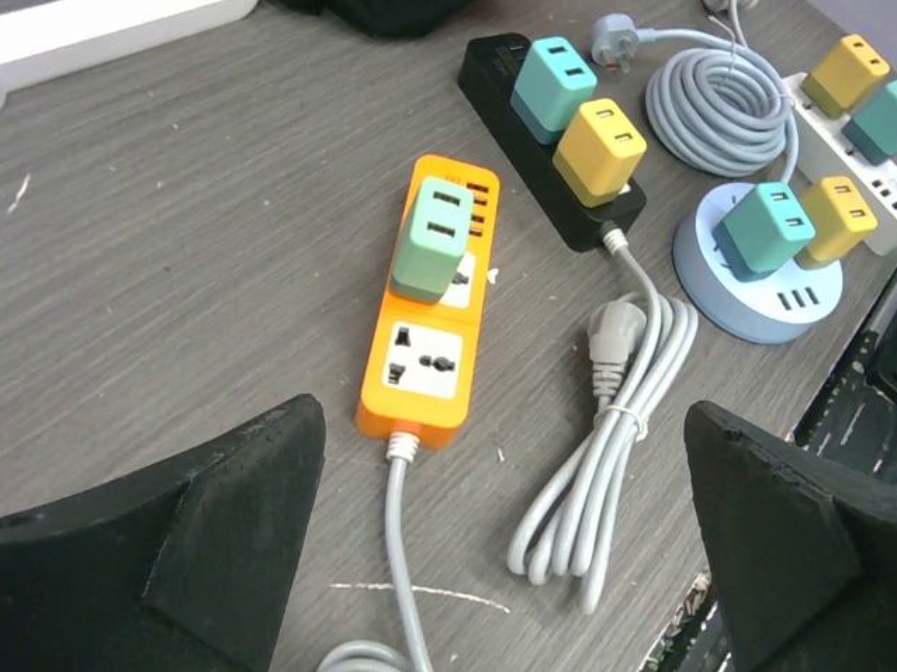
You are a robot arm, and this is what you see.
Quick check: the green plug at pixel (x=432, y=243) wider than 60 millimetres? No.
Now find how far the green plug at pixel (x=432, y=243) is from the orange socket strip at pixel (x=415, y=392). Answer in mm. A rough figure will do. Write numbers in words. Sixty-seven millimetres.
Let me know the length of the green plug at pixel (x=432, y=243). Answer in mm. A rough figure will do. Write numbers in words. Fifty-six millimetres.
